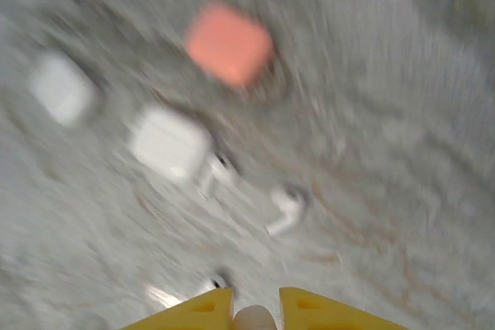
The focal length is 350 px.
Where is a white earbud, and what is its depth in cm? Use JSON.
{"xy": [290, 200], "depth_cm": 21.4}
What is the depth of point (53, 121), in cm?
29.7
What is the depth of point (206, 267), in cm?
23.7
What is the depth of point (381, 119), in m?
0.21
